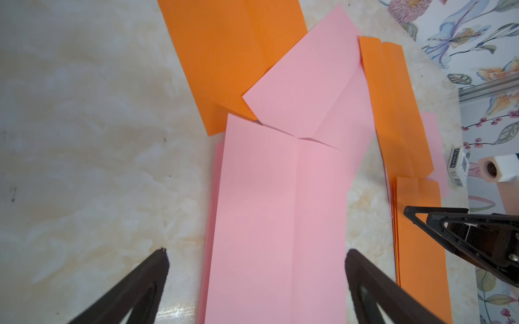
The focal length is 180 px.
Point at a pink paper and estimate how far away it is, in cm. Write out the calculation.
Location: (438, 176)
Edges: (431, 112), (438, 183)
Size in the image = √((438 − 431)² + (183 − 112)²) = 71 px
Actual size ≈ 17.6 cm
Depth = focal length × actual size ÷ size in the image = 180 × 17.6 ÷ 71 = 44.6 cm
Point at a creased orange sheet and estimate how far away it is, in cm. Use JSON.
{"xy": [424, 281], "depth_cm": 36.4}
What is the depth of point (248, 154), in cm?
20.8
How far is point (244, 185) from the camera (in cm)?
20.2
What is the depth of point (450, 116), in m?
0.558
